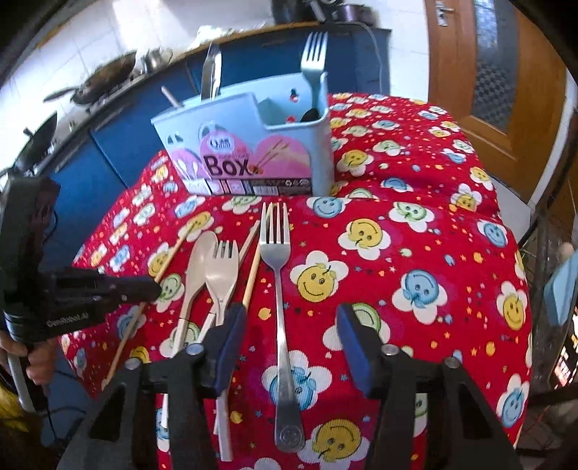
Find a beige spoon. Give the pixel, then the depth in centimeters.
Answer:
[197,268], 17.1 centimeters

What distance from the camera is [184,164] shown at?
218 mm

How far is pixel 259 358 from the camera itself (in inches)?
5.03

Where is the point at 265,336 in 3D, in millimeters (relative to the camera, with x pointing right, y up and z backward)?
(-16, -55, -136)

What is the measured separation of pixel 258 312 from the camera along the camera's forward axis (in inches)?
5.83

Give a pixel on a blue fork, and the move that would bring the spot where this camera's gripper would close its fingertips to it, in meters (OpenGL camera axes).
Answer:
[314,62], offset (0.022, 0.209, -0.017)

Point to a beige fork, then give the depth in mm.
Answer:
[222, 271], 158 mm

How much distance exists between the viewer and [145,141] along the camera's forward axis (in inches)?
22.05

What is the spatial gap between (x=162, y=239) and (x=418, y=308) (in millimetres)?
249

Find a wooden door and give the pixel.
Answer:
(505, 90)

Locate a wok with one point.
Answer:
(104, 76)

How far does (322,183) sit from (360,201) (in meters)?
0.04

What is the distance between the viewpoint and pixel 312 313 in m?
0.14

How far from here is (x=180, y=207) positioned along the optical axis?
9.57 inches

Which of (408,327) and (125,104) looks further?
(125,104)

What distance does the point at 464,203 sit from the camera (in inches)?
7.23

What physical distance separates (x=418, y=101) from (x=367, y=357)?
47.6 centimetres

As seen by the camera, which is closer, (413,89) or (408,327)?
(408,327)

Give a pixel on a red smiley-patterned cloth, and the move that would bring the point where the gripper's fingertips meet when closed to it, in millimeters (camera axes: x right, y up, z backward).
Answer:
(415,235), offset (98, 49, -25)

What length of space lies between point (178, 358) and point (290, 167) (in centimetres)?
17.2

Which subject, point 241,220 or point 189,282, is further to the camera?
point 241,220

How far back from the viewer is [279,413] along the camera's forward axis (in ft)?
0.34

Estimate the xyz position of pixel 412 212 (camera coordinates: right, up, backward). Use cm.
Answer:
(10.4, 3.3, -16.5)
